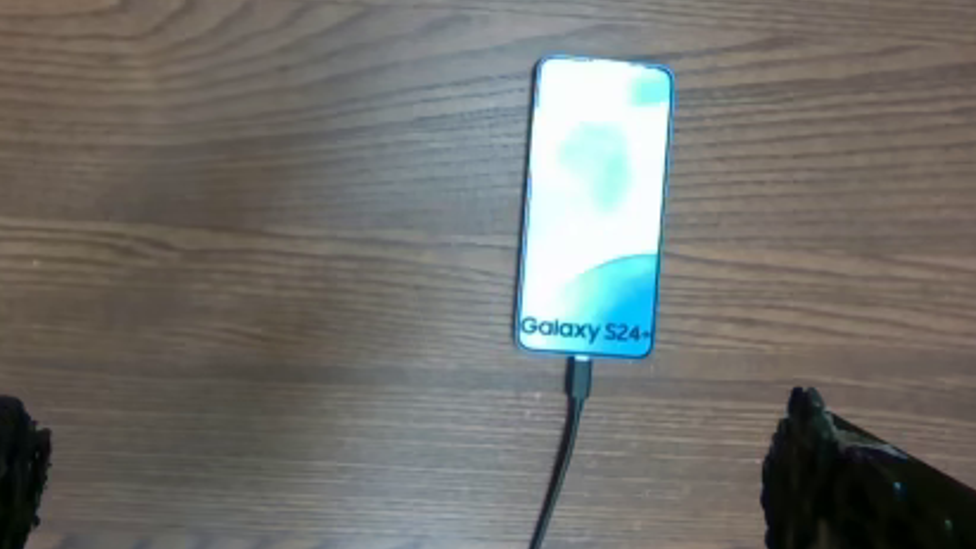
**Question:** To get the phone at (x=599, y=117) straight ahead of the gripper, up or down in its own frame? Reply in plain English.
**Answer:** For pointing at the phone at (x=599, y=117), the required vertical shift in gripper coordinates is down.

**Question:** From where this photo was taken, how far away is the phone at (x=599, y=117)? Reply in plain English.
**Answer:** Looking through the camera, the phone is about 0.413 m away.

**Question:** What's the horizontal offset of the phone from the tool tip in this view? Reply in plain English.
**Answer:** Taken left-right from the claw, the phone is located 0.098 m right.

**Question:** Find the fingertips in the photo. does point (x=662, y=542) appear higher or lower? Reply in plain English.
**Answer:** Point (x=662, y=542) is lower in the photo.

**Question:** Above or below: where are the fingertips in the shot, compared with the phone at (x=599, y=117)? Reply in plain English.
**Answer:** In the shot, the fingertips are below the phone at (x=599, y=117).

